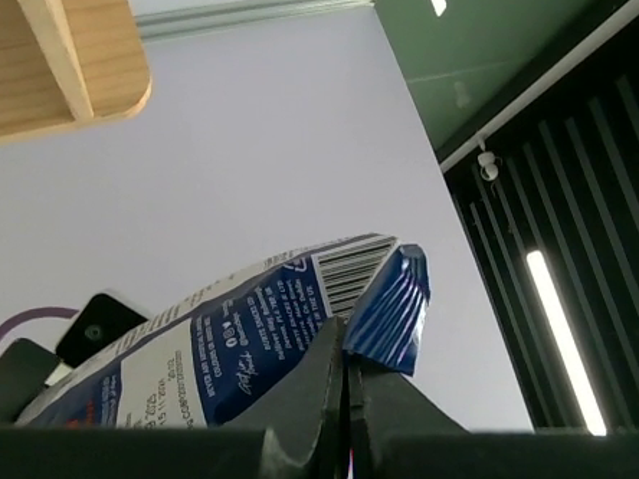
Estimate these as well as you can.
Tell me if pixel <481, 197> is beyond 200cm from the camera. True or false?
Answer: true
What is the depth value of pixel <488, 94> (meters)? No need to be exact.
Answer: The camera is 2.27m from pixel <488, 94>.
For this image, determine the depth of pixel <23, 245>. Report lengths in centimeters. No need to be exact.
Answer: It's roughly 83cm from the lens.
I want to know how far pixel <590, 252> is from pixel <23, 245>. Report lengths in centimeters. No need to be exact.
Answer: It comes to 201cm.
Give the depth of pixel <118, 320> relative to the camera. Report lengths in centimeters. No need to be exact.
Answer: 30cm or so.
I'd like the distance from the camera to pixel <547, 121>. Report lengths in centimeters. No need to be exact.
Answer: 218cm or so.
